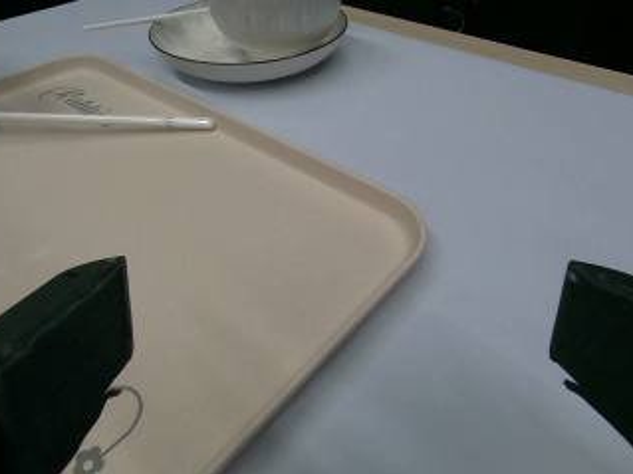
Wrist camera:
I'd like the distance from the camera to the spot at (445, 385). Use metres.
0.178 metres.
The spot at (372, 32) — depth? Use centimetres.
43.3 centimetres.
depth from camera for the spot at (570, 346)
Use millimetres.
88 millimetres.
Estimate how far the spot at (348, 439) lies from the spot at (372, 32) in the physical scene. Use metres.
0.393 metres.
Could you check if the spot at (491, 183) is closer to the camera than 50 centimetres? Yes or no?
Yes.
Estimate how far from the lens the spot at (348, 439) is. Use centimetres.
16.3 centimetres.
